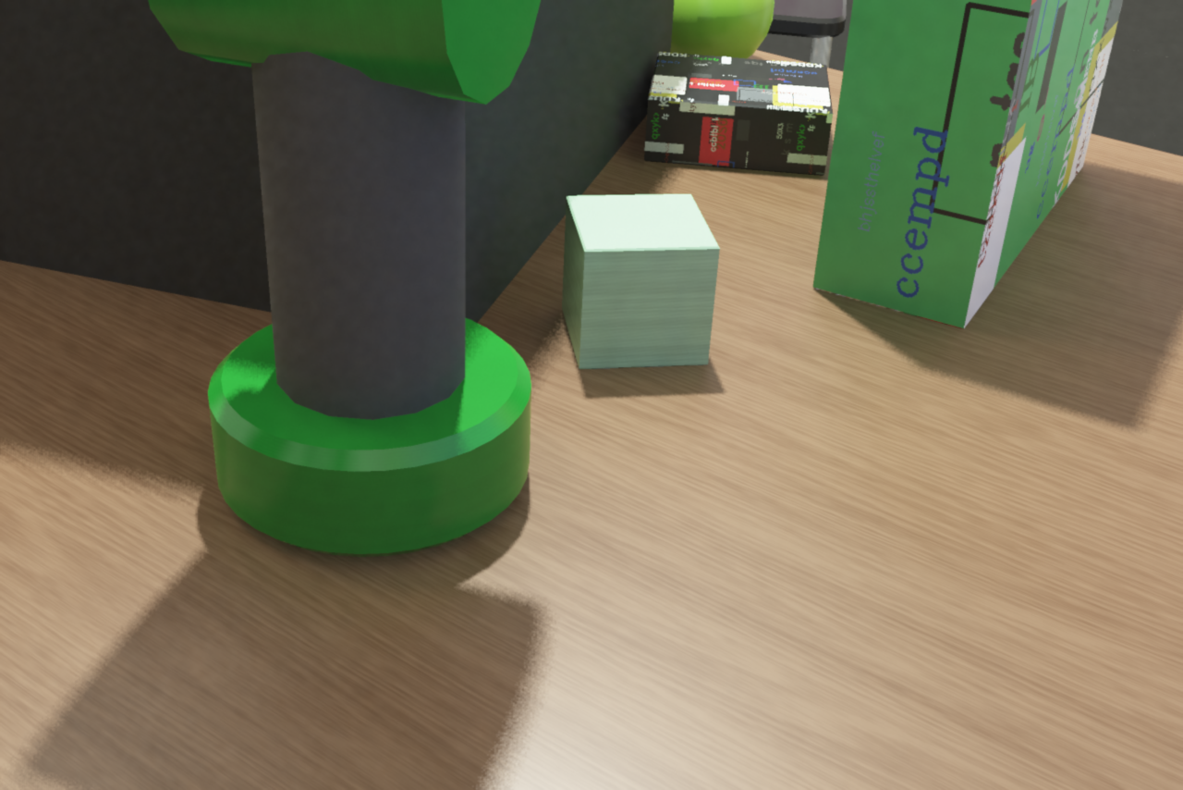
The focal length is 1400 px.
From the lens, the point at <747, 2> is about 72.2 cm away.
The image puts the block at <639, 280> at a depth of 46.4 cm.
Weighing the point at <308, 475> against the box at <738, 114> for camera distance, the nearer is the point at <308, 475>.
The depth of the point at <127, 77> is 47.3 cm.
